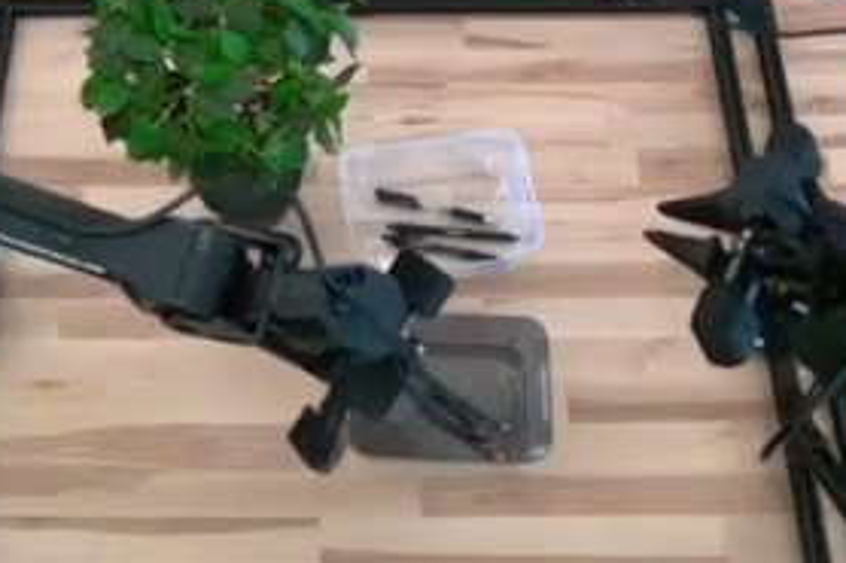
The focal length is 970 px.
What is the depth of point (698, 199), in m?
0.744
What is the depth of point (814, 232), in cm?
65.8
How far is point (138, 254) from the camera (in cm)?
66.0
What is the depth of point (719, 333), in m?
0.654
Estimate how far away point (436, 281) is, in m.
0.748
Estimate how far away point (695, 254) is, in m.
0.711
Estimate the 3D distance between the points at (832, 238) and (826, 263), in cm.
1.9
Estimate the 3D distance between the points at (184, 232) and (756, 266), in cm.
40.3
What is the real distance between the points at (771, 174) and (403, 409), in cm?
30.1
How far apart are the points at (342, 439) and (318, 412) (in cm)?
3.2
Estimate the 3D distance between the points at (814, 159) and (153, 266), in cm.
49.2
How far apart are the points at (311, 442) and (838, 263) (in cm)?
40.0
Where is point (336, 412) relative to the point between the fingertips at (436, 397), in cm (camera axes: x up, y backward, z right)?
0.1, 4.9, -8.4
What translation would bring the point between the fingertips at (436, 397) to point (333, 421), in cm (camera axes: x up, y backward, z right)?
-0.7, 4.8, -8.6
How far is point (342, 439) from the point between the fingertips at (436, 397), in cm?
10.8
